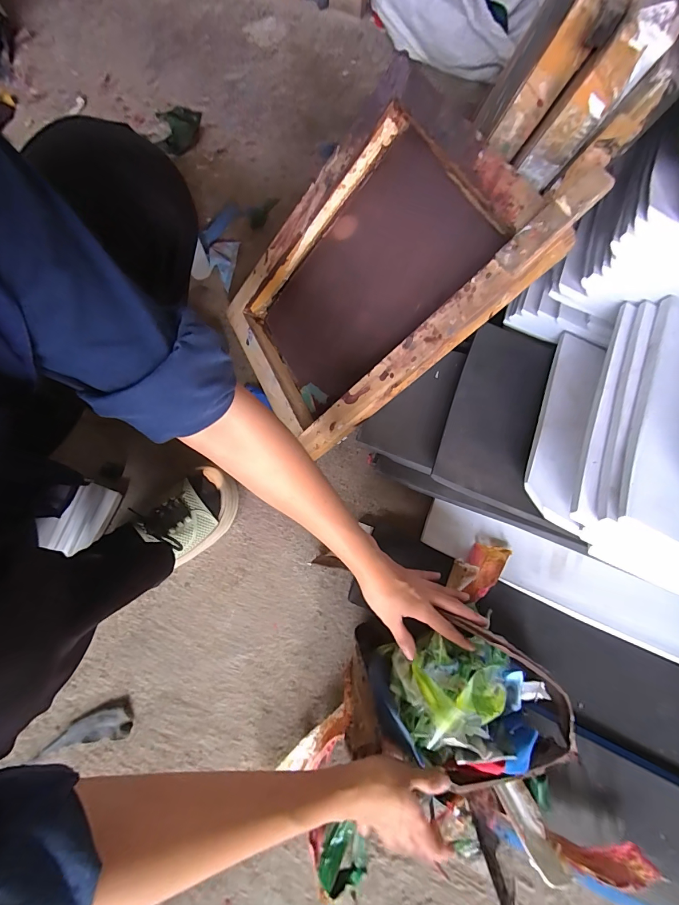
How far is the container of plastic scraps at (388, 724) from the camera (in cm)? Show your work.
Opposite edges: (345, 736), (576, 736)
Physical size ~ 24.7 cm
Size in pixels = 576 - 345 = 231 px
Focal length ~ 360 px
Depth = focal length * physical size / size in pixels = 360 * 24.7 / 231 = 38.5 cm
